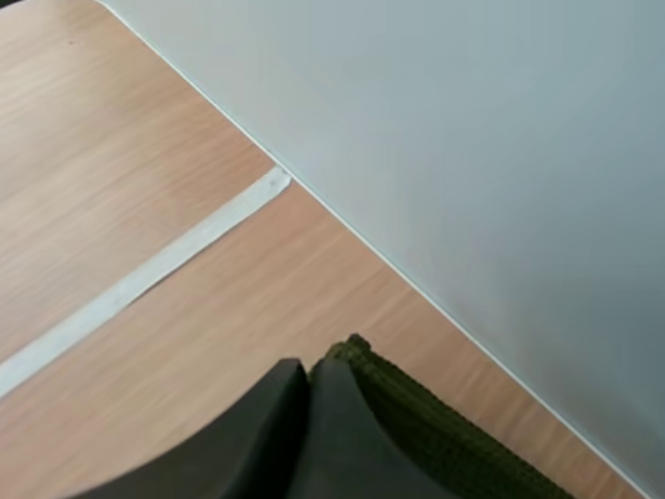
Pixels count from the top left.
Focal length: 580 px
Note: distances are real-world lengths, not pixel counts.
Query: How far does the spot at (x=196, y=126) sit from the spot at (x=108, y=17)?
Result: roughly 0.11 m
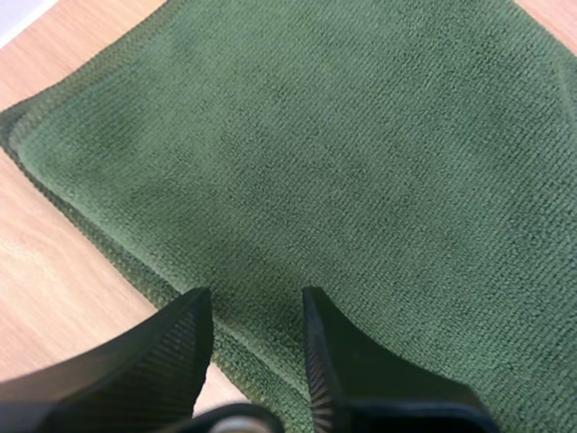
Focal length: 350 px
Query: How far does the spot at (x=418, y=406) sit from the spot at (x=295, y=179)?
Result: roughly 0.10 m
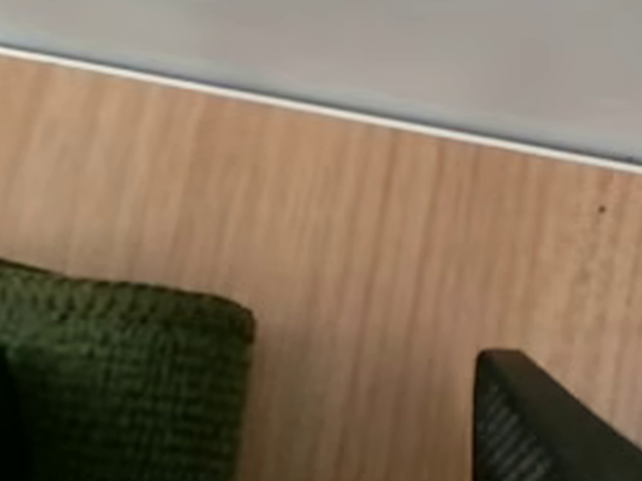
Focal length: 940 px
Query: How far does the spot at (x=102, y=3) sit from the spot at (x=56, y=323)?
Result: roughly 0.05 m
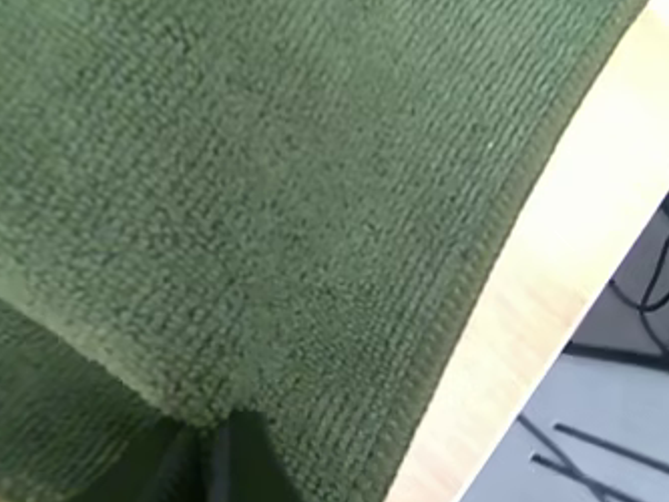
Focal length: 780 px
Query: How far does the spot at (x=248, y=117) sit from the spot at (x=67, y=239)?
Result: roughly 0.04 m
